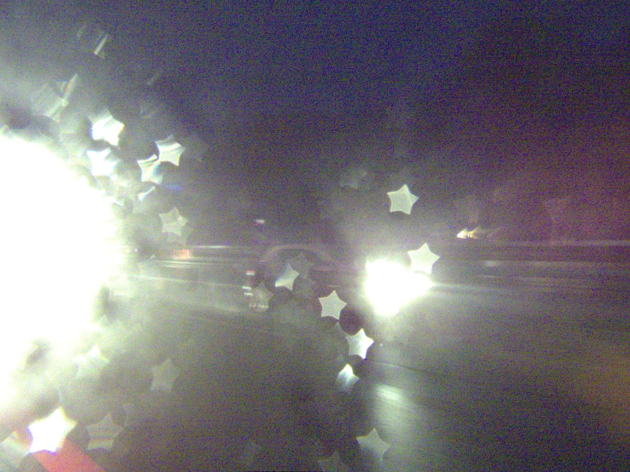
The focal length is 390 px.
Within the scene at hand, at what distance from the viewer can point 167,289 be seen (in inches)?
505

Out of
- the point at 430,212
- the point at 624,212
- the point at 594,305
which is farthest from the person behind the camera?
the point at 430,212

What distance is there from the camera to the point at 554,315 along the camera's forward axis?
8136 millimetres

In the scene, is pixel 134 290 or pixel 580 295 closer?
pixel 580 295

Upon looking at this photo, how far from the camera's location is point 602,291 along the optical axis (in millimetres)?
7959

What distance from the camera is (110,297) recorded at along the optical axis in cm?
1064

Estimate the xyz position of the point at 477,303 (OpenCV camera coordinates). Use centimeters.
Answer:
(359, 146, 909)

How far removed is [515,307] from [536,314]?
1.63 feet

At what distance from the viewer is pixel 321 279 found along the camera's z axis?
305 inches

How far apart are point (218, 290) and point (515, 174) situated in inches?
1577

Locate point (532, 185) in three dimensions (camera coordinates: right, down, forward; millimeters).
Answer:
(18733, -4246, 35674)

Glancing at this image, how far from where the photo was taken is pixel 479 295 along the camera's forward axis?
31.5 feet

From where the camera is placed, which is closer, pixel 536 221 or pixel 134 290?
pixel 134 290

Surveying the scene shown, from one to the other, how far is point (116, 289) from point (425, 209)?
32.7 meters

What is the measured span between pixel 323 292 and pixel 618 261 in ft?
18.7

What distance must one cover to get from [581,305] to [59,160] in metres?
9.38

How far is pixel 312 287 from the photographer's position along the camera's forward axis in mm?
7451

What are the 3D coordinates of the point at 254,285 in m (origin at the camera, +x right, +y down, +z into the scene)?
(-1.27, 0.98, 7.99)

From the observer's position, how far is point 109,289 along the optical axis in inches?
500

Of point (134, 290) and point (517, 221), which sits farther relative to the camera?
point (517, 221)

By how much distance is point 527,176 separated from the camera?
34479 mm

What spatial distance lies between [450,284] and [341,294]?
3.10 meters

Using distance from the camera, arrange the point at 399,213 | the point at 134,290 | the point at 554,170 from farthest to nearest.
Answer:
the point at 399,213 > the point at 554,170 > the point at 134,290
